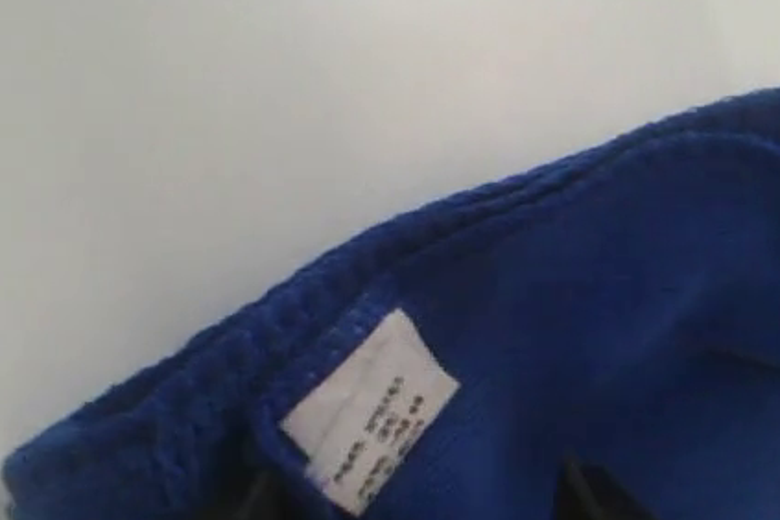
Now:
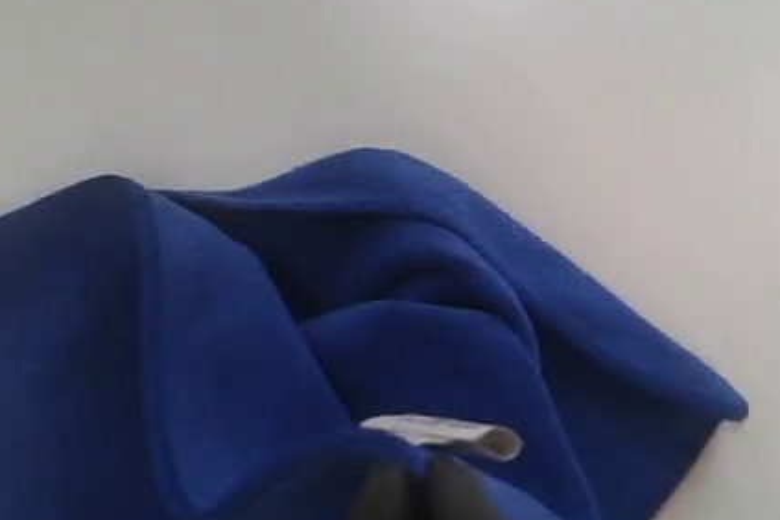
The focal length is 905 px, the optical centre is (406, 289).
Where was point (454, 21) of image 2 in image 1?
[423, 150]
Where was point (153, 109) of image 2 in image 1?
out of view
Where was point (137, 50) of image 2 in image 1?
out of view
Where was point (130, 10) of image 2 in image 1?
out of view
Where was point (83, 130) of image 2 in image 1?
out of view
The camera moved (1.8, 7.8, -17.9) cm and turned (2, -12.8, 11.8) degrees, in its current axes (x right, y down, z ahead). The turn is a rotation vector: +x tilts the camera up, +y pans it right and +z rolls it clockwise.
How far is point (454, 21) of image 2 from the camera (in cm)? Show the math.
Same point in image 1: (423, 150)
Lens distortion: small
With the camera's turn undone = (423, 150) rotated by (-2, 12.8, -11.8) degrees = (601, 157)
Parallax in x = 601 - 454 = 147 px
Pixels from centre = 601 - 406 = 195 px
Depth = (focal length · move right - pixels from centre · move ahead) / parallax = (905 · 1.8 - 195 · (-17.9)) / 147 = (1629 - (-3490.5)) / 147 = 5119.5 / 147 = 34.8 cm
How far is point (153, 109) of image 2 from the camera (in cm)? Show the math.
Same point in image 1: out of view, so can't triangulate
Depth ≈ 31.9 cm
